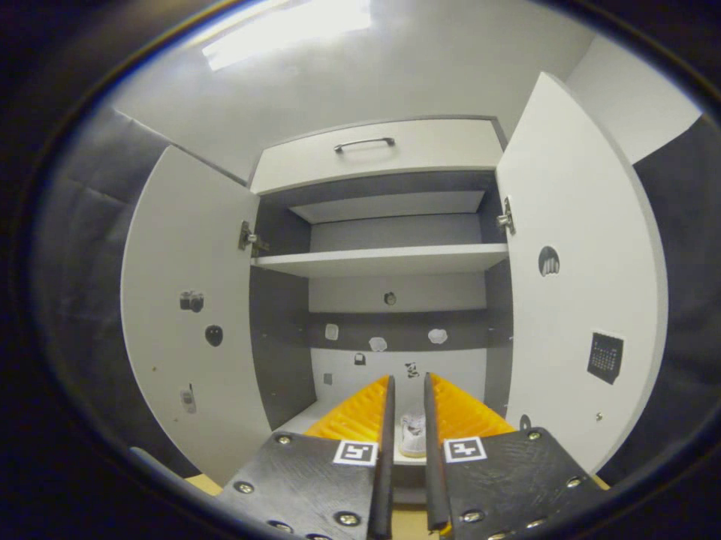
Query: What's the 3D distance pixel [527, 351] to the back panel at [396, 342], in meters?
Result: The distance is about 0.401 m.
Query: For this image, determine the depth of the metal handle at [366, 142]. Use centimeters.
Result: I'd say 40.6 cm.
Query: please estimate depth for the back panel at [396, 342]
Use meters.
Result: 0.612 m from the camera.
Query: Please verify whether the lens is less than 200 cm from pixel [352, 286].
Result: yes
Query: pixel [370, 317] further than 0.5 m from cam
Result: yes
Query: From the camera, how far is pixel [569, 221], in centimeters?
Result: Depth: 15.1 cm.
